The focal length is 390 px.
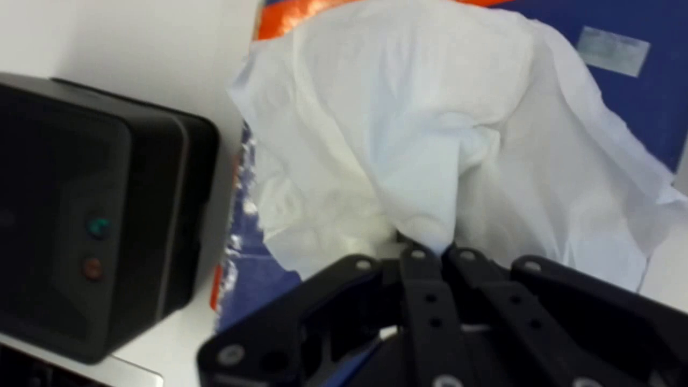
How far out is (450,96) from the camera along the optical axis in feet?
0.45

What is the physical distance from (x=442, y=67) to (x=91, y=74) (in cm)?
21.7

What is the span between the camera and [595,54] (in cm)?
15.6

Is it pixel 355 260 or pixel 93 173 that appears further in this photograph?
pixel 93 173

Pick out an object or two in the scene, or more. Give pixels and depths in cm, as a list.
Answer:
- book [640,107]: 15.5 cm
- napkin [430,102]: 13.6 cm

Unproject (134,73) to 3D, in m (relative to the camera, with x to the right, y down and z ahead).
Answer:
(-0.126, -0.073, 0.235)

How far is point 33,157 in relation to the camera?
175mm

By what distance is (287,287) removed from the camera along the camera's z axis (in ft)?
0.63

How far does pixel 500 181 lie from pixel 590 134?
0.04 meters

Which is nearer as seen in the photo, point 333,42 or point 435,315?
point 435,315

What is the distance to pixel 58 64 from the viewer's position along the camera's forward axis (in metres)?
0.24

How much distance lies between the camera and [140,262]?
0.19 meters

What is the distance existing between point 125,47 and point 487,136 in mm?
214

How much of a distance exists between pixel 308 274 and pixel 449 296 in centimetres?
7.6

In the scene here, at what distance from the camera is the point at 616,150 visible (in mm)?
144

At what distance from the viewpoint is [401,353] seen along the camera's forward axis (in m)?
0.09

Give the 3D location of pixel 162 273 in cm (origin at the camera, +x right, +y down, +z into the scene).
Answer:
(-9.8, 4.2, 21.0)

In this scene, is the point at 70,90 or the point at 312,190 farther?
the point at 70,90
